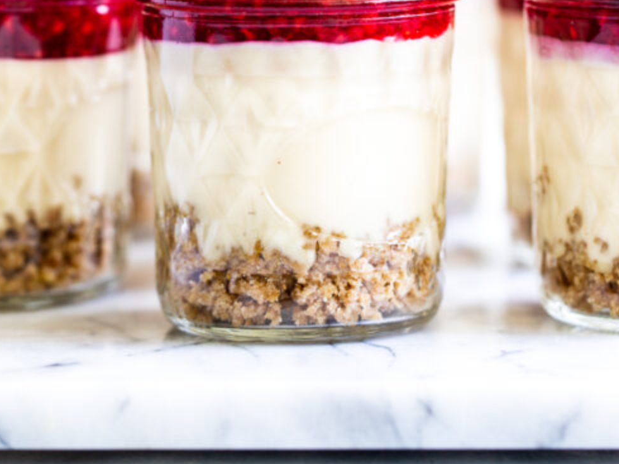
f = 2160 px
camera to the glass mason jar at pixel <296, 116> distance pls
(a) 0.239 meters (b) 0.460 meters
(b)

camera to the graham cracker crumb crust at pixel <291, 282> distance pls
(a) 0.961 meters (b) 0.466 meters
(b)

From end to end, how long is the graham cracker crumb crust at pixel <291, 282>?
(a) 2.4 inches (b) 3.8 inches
(a)

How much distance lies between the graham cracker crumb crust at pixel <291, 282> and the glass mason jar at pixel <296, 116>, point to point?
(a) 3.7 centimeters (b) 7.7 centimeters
(a)

